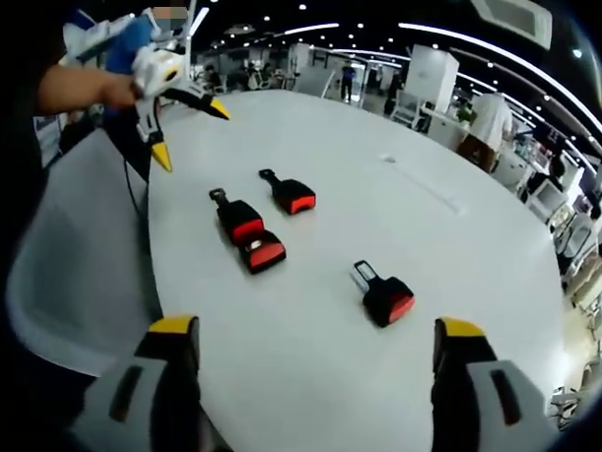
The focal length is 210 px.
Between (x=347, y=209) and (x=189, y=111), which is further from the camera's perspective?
(x=189, y=111)

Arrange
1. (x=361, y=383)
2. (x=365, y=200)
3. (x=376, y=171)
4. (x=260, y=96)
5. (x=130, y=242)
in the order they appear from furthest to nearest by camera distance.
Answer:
(x=260, y=96), (x=376, y=171), (x=365, y=200), (x=130, y=242), (x=361, y=383)

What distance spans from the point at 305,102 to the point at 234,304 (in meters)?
1.28

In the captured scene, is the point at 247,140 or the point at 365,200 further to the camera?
the point at 247,140

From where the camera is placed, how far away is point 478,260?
28.1cm

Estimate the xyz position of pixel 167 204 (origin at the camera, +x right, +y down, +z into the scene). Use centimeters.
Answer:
(-25.5, -4.2, 33.6)

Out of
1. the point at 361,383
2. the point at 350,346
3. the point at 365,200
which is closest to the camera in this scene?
the point at 361,383

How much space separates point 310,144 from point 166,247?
0.47 m

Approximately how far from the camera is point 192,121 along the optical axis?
78.9 centimetres

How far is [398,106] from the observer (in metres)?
2.53

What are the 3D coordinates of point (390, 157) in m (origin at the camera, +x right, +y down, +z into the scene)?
(0.271, -0.212, 0.569)

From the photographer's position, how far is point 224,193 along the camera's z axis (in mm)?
362

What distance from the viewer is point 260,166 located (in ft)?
1.47

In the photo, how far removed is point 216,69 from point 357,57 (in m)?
3.70

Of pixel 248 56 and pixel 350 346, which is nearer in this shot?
pixel 350 346

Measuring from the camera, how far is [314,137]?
0.62 metres

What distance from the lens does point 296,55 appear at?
4234 mm

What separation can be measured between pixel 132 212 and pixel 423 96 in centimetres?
508.6

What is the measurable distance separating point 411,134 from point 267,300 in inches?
40.19

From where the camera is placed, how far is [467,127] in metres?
1.79

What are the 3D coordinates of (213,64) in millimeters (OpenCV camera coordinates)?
(-2269, -4144, 3774)

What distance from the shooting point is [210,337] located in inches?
7.15

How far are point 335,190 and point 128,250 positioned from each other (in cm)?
37.8
